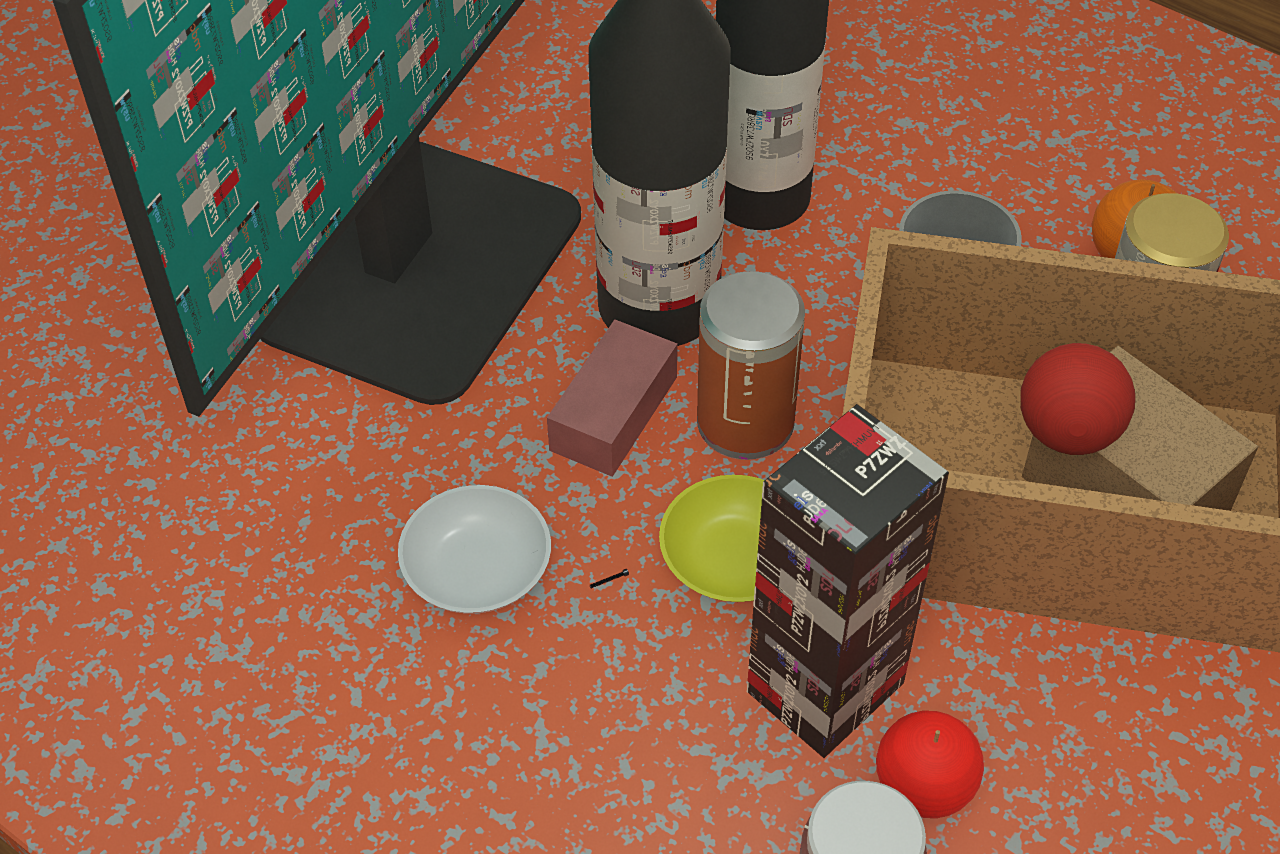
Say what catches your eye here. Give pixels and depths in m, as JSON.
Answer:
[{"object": "can", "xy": [749, 364], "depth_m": 1.143}, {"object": "monitor", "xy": [289, 166], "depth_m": 1.094}]

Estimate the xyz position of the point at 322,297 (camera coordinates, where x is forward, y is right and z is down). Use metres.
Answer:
(1.306, -0.226, -0.092)

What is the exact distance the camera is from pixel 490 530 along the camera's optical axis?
3.899 feet

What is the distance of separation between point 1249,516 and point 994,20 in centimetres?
59.3

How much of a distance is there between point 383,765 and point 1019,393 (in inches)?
19.64

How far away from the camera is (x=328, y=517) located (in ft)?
3.941

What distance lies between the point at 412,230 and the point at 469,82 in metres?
0.201

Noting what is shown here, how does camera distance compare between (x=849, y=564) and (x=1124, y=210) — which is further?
(x=1124, y=210)

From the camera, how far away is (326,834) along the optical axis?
1.064m

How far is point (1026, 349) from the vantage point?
1238 millimetres

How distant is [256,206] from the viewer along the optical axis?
1.074 m

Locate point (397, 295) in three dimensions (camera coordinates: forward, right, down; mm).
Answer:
(1306, -173, -94)

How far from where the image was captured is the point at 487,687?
1.123 meters

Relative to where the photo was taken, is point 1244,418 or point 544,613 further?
point 1244,418

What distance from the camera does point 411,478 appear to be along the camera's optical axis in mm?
1220

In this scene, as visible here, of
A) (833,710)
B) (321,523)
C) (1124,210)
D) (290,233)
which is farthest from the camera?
(1124,210)

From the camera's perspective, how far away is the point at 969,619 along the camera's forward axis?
45.27 inches

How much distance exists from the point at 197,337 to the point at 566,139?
1.447ft
